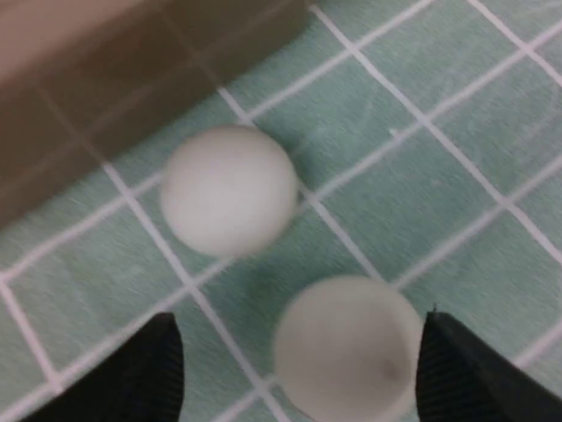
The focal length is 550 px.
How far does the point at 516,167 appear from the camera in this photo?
0.609 ft

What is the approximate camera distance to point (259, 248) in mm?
160

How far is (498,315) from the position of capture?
0.549ft

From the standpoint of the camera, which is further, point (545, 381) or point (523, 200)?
point (523, 200)

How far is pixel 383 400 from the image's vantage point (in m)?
0.143

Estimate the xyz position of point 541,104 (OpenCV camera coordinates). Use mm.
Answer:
(93, -38, 194)

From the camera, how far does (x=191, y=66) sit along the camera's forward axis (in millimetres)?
165

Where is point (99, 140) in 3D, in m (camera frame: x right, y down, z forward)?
(-0.055, -0.021, 0.169)

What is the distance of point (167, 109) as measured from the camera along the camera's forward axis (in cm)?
18.2

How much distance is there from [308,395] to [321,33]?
135 mm

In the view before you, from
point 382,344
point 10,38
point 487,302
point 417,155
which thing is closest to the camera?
point 10,38

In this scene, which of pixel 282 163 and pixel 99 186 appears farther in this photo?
pixel 99 186

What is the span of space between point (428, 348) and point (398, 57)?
0.129 metres

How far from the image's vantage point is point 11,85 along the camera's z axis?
0.101 meters

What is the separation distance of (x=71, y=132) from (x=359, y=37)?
0.374ft

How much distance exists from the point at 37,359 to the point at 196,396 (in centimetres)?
5.1

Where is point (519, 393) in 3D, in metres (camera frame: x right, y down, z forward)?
(0.036, 0.028, 0.083)

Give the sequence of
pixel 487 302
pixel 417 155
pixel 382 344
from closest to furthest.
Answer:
pixel 382 344, pixel 487 302, pixel 417 155

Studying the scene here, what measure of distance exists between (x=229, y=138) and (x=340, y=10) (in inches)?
3.63

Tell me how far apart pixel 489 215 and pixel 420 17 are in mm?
84

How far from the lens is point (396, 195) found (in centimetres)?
18.4

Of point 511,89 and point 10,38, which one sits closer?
point 10,38

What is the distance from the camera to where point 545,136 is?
0.190 metres
